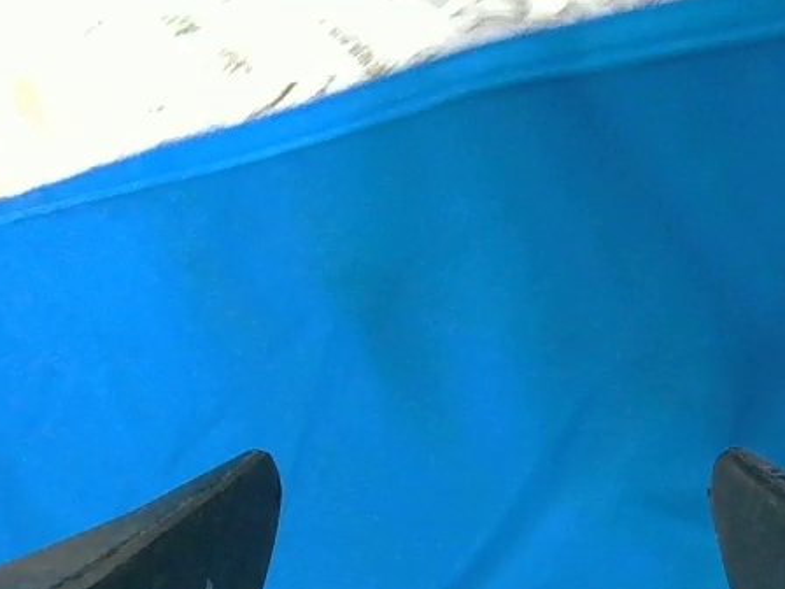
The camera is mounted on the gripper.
Question: what depth is the blue cloth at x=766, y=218 at
Report lengths in mm.
Answer: 134

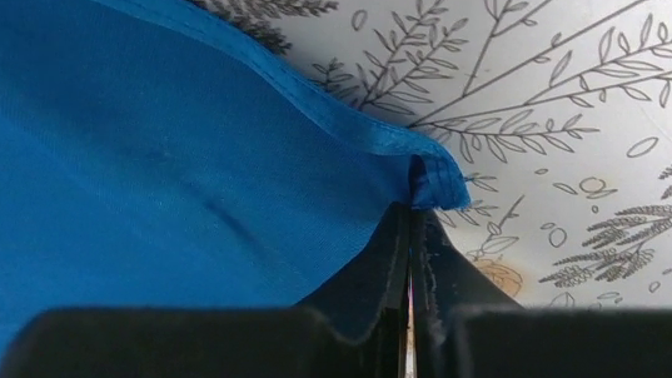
Question: what depth is the blue cloth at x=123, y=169 at
Report lengths in mm.
Answer: 144

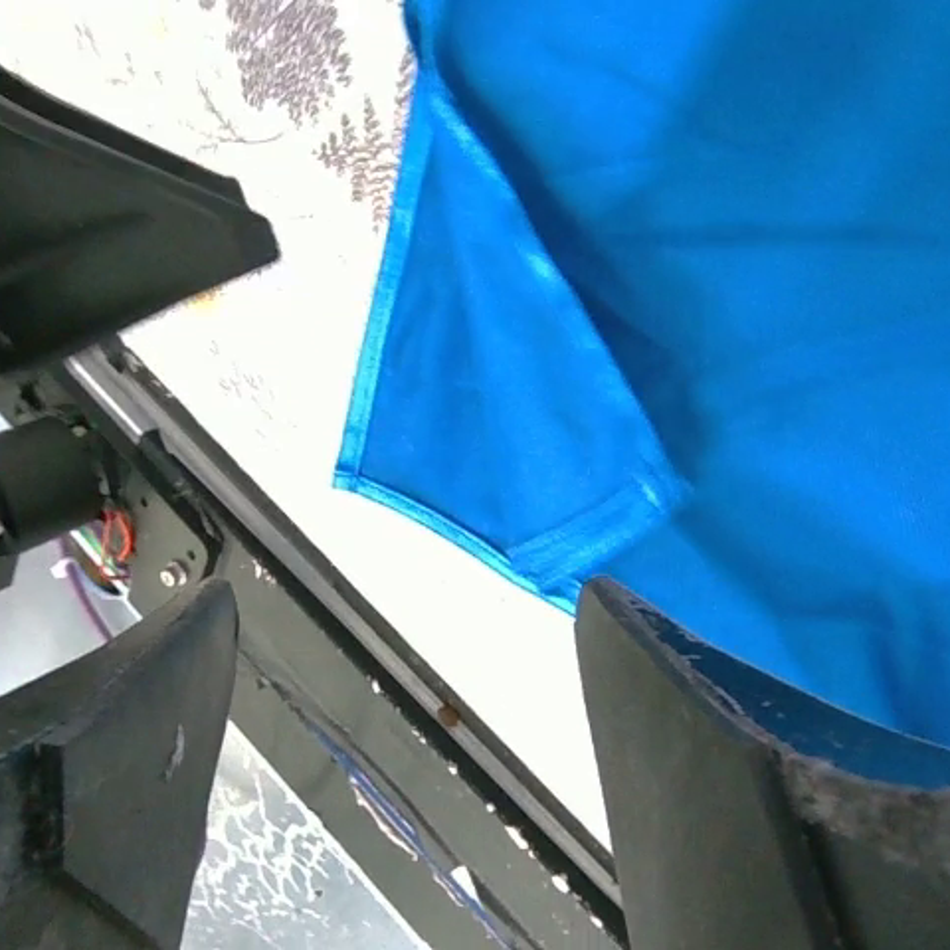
Question: what depth is the blue cloth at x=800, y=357 at
Report lengths in mm.
Answer: 217

